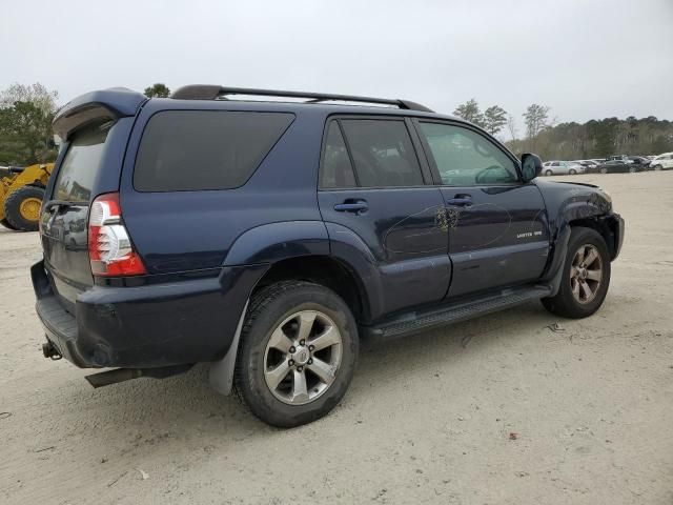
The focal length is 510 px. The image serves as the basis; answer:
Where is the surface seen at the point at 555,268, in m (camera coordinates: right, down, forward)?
(1.82, 0.14, 4.22)

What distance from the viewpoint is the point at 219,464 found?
2572 mm

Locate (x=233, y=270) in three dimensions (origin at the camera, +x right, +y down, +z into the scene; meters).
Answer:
(-0.52, 0.09, 2.57)

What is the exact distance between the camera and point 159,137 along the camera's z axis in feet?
8.39

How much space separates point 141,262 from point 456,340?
2.70 meters

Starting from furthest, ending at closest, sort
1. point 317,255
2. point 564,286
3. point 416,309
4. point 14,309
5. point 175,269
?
point 14,309 > point 564,286 > point 416,309 > point 317,255 > point 175,269

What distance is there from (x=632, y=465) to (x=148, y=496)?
7.36ft

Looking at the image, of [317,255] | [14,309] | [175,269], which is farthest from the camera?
[14,309]

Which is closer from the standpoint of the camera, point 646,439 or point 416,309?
point 646,439

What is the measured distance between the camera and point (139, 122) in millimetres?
2523

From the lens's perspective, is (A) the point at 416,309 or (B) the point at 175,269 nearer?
(B) the point at 175,269

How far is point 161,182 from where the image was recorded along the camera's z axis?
251 cm

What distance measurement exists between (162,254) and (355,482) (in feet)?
4.59

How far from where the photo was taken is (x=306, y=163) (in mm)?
2980

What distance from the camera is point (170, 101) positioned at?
2.68 meters

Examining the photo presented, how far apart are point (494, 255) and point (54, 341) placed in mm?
2911

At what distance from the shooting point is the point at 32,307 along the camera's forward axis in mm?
5766

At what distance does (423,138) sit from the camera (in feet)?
11.8

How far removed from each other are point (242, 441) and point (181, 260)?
1.08m

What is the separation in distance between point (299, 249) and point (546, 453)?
161cm

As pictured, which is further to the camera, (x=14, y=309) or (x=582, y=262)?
(x=14, y=309)

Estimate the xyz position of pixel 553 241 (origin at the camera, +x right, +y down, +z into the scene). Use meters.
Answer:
(1.79, -0.09, 4.19)

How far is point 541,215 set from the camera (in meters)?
4.11
